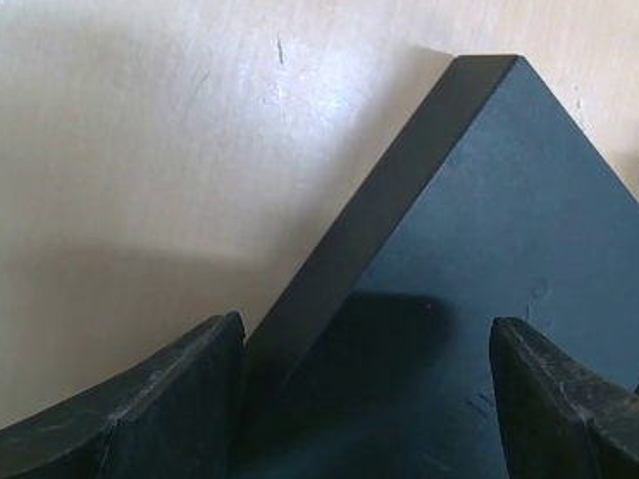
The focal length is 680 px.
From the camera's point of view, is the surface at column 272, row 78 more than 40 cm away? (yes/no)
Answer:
No
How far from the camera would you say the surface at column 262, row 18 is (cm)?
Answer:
14.5
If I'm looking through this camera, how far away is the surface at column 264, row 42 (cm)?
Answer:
14.6
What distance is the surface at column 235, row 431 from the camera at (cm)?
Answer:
14.1
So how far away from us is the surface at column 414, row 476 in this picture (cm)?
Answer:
15.6
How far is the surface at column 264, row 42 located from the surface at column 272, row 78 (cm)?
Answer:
0.8
